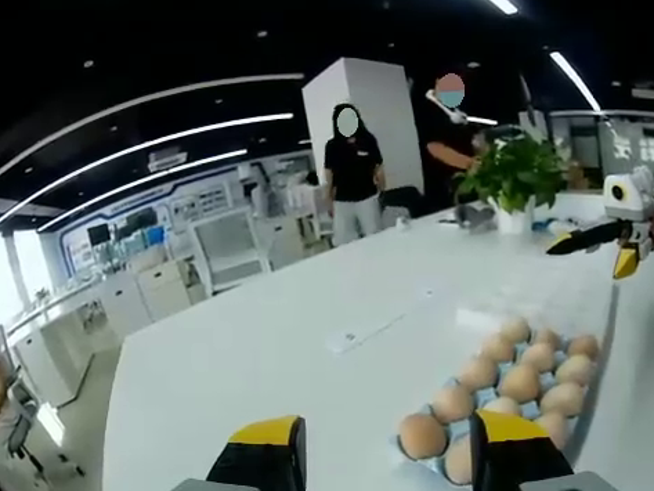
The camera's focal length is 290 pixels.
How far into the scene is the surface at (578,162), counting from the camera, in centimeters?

450.8 cm

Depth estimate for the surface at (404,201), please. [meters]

2.090 m

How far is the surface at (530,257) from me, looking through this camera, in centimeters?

60.8 cm

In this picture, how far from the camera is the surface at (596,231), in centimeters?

28.7 cm

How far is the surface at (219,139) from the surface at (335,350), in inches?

265.9 in

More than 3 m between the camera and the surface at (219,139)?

yes

